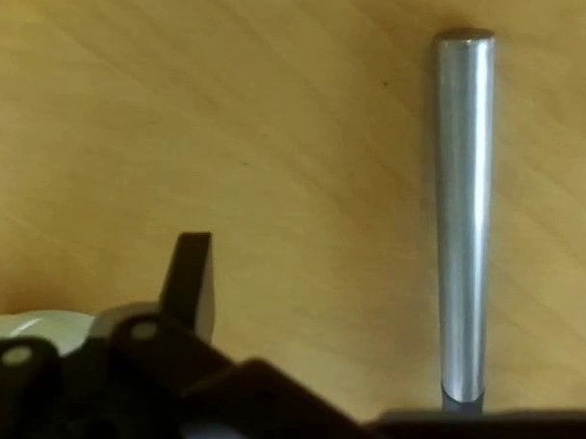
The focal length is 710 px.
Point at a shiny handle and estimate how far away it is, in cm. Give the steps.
Pixel: (466, 47)
Edges: (437, 219), (489, 219)
Span in pixels = 489 - 437 = 52 px
Actual span ≈ 2.0 cm
Depth = focal length · actual span / span in pixels = 710 · 2.0 / 52 = 27.3 cm
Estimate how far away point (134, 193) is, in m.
0.323
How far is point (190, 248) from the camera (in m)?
0.147
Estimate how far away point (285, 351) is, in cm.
35.5
